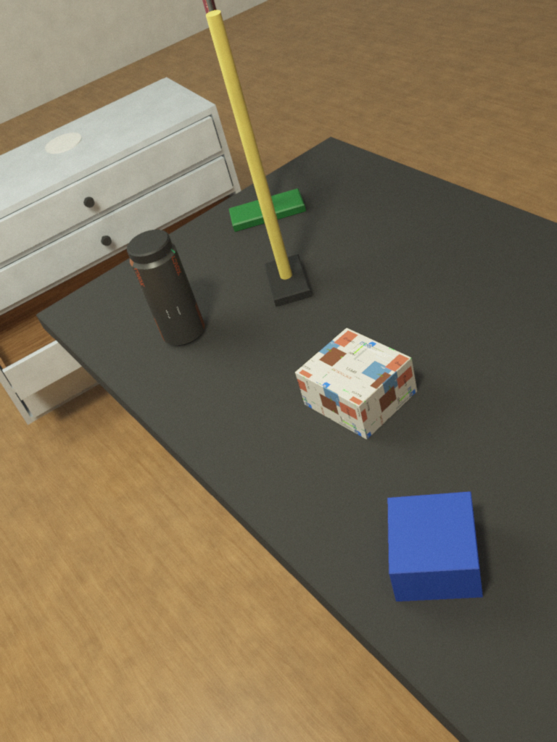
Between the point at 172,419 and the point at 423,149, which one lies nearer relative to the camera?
the point at 172,419

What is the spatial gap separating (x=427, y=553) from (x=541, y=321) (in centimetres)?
38.1

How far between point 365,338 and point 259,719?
0.930 meters

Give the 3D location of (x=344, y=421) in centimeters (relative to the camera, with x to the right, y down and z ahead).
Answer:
(7.5, 5.7, 92.4)

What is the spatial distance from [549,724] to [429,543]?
173 millimetres

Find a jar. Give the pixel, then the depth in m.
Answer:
(165,287), 1.039 m

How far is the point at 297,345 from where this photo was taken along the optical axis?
41.58 inches

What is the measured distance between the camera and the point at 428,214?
1.200m

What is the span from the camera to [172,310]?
3.490ft

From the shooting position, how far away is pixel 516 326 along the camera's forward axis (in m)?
0.989

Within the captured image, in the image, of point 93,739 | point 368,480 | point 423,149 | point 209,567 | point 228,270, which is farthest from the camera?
point 423,149

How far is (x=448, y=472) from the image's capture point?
0.855m

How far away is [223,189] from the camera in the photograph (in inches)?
89.34

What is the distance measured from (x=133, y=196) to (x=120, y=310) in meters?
1.027

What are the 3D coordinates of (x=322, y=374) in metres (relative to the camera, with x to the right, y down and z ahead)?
(0.049, 0.004, 0.924)

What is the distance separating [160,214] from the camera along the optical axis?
220.6cm

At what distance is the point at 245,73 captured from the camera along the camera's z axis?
12.421ft
